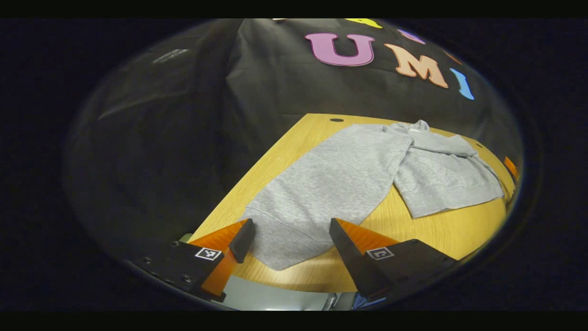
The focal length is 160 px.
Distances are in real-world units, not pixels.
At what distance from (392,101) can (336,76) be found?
0.983ft

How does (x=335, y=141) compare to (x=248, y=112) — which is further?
(x=248, y=112)

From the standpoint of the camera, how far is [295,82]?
0.598m

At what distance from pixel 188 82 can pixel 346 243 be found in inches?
21.75

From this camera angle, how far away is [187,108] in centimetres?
36.2

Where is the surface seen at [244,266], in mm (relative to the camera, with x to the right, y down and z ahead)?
(-46, 107, 108)

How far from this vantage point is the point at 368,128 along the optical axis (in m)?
0.376

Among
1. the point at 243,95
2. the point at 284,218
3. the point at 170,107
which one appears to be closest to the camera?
the point at 284,218

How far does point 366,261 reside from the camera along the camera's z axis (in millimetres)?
63

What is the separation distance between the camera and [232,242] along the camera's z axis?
93mm

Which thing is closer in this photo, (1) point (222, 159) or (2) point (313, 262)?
(2) point (313, 262)

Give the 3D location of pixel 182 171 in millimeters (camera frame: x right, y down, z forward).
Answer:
(-367, 20, 404)

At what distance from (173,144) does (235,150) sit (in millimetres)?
378

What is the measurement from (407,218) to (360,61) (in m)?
0.681

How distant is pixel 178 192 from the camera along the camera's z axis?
1.313 ft

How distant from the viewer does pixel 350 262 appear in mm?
80

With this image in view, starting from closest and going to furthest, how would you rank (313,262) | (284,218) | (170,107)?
1. (313,262)
2. (284,218)
3. (170,107)

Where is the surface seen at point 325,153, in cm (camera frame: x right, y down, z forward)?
(5.7, -2.6, 27.5)

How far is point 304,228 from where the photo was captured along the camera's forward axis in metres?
0.142

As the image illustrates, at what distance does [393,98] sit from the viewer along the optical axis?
1.790 feet

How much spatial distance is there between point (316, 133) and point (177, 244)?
40.3cm

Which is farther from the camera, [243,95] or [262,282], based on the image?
[243,95]

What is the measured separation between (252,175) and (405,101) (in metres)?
0.779
